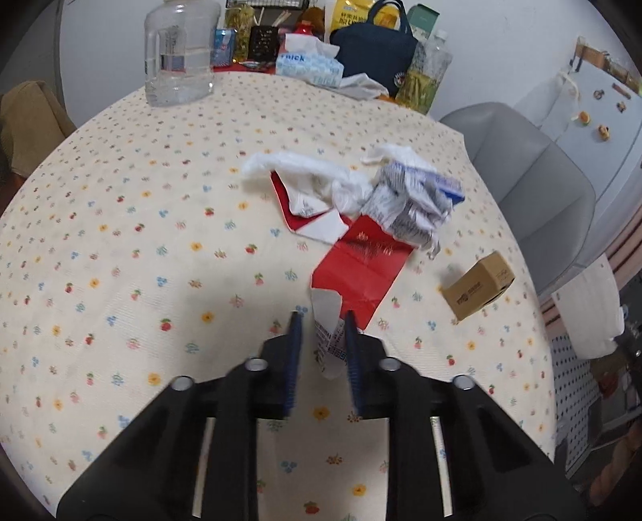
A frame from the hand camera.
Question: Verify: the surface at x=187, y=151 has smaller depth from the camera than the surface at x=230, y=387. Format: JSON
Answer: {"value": false}

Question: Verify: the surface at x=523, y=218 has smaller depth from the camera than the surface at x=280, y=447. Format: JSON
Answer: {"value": false}

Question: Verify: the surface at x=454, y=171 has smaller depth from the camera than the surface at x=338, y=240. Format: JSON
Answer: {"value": false}

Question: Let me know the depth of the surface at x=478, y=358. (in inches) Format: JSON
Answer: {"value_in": 5.6}

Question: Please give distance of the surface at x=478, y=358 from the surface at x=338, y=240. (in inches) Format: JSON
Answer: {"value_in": 5.3}

